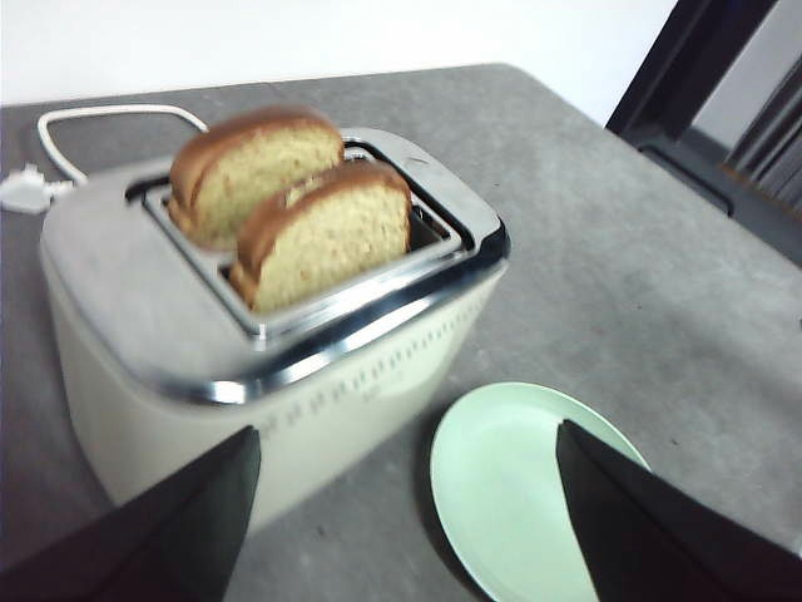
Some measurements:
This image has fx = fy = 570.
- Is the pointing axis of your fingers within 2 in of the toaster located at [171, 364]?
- no
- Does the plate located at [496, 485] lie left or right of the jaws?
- right
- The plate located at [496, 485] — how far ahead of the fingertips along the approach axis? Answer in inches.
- ~10.5 in
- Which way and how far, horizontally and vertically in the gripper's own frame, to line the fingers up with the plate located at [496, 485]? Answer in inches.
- right: 2.6 in, down: 8.8 in
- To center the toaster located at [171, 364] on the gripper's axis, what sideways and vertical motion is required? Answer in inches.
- left: 3.9 in, down: 1.4 in
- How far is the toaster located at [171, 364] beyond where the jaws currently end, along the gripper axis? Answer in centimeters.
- ~10.5 cm
